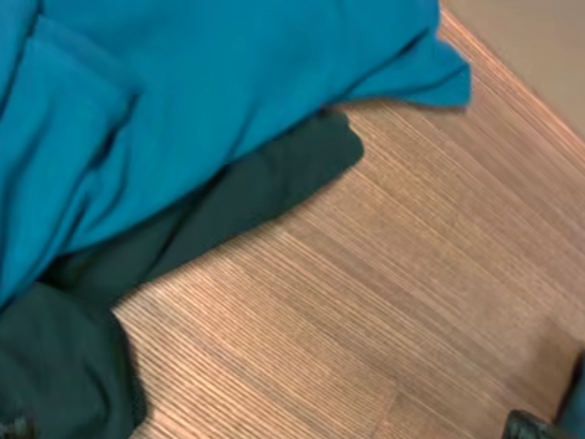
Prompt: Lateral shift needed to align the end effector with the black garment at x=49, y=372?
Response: left 9.8 centimetres

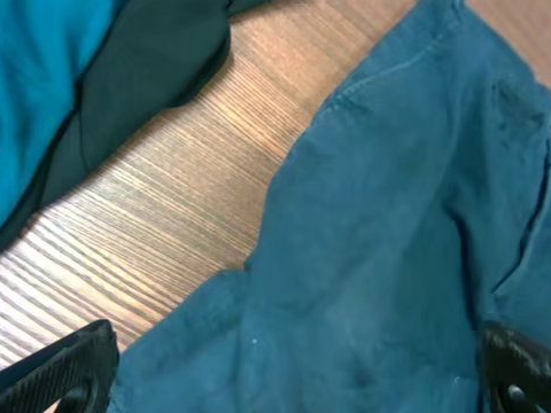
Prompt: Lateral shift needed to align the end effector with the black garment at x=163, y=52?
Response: left 8.2 centimetres

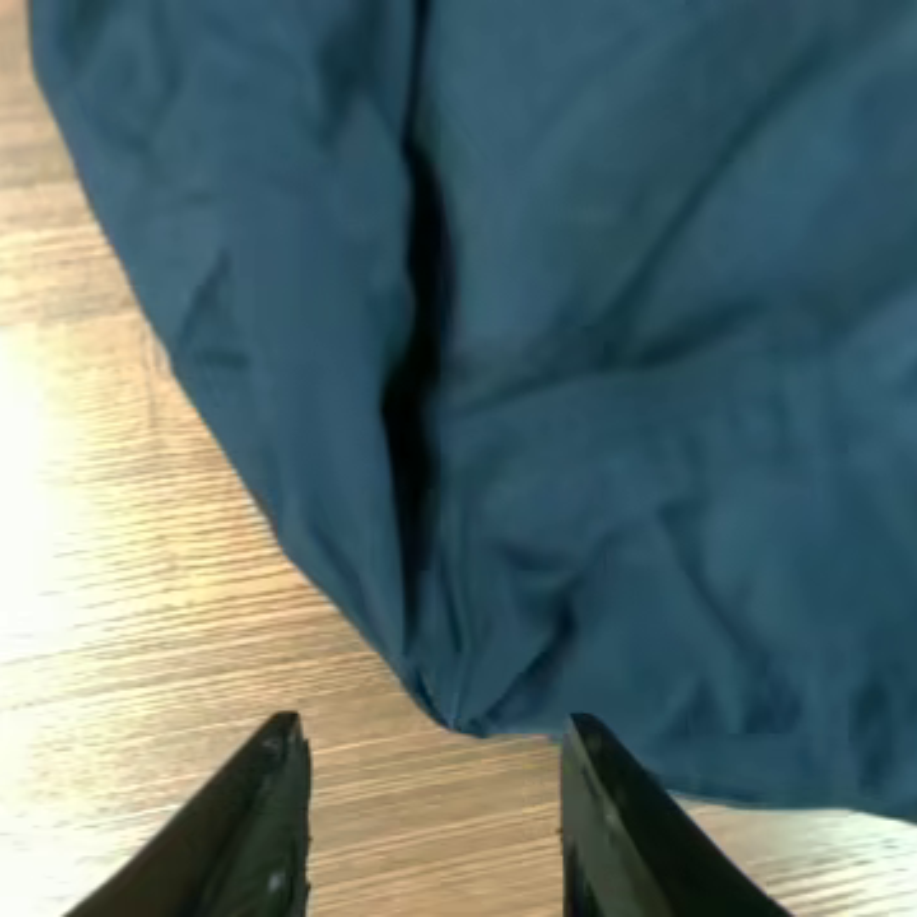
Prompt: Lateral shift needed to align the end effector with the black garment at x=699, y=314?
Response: right 8.6 centimetres

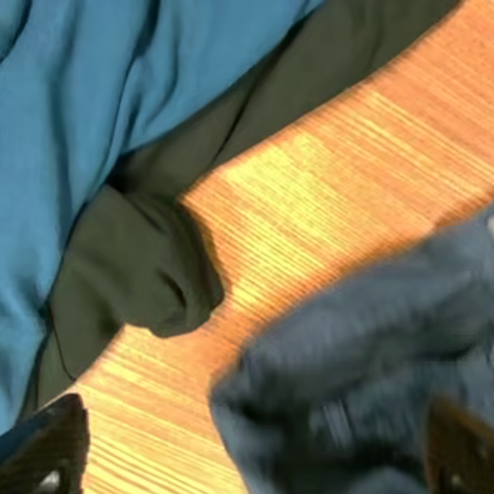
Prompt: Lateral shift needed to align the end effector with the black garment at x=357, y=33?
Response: right 4.5 centimetres

